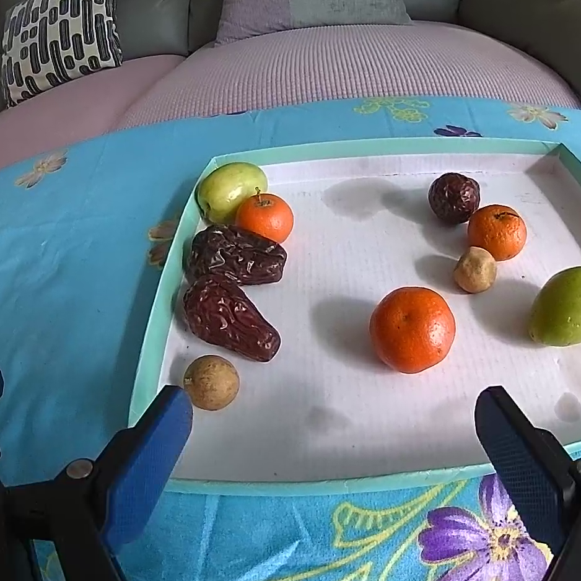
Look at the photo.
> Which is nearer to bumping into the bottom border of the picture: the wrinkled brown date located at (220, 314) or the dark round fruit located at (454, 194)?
the wrinkled brown date
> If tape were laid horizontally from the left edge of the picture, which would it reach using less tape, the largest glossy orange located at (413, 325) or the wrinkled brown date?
the wrinkled brown date
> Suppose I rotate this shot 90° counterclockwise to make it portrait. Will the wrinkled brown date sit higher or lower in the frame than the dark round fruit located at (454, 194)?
lower
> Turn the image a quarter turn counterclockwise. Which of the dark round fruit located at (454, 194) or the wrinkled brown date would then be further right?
the wrinkled brown date
